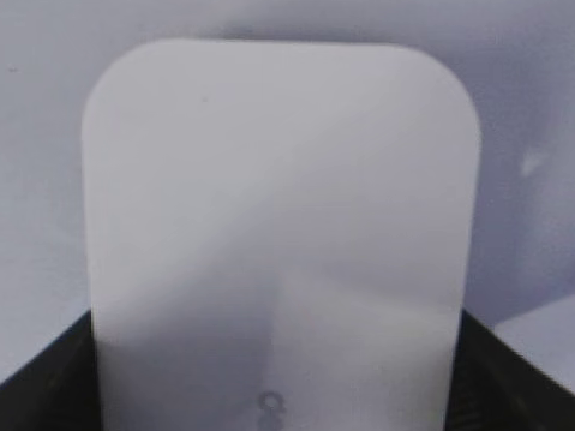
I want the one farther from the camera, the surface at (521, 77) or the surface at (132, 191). the surface at (521, 77)
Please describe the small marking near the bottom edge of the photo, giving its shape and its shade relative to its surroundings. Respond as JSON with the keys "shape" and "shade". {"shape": "resembles a figure eight", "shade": "darker than its surroundings"}
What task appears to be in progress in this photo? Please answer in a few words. Possibly holding or grasping an object, though this is unclear.
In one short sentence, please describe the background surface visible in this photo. The background is a blurry, pale grey surface with a bluish-purple tint.
